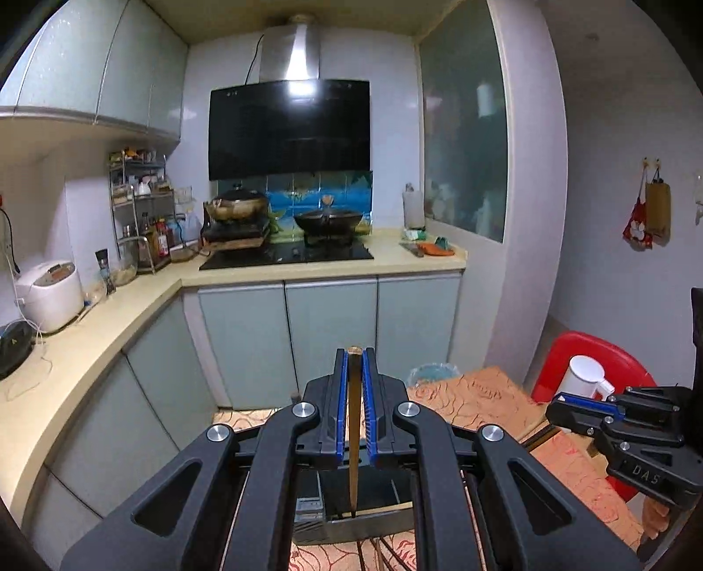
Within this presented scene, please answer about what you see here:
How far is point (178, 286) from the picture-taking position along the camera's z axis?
0.910m

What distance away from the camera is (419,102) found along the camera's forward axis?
1299mm

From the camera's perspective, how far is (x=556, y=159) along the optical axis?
27.42 inches

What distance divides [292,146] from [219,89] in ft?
1.829

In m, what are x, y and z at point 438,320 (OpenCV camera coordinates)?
(0.403, 0.132, 1.195)

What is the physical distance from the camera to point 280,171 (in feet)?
4.113

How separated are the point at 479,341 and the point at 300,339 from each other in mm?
753

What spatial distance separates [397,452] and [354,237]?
1465mm

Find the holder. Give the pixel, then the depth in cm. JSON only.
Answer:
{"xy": [352, 523], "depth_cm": 20.7}

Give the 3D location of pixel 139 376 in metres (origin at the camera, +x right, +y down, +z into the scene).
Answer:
(-0.634, 0.253, 0.598)

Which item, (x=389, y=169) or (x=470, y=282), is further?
(x=389, y=169)

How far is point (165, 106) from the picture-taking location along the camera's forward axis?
907 millimetres

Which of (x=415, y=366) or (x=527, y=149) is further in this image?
(x=415, y=366)

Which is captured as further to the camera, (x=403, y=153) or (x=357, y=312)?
(x=403, y=153)

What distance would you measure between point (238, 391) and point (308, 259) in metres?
0.728

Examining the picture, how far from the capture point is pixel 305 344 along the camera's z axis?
3.722 ft

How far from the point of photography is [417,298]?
1.132 m

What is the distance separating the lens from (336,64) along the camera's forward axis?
1150mm

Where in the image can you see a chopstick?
(353, 439)
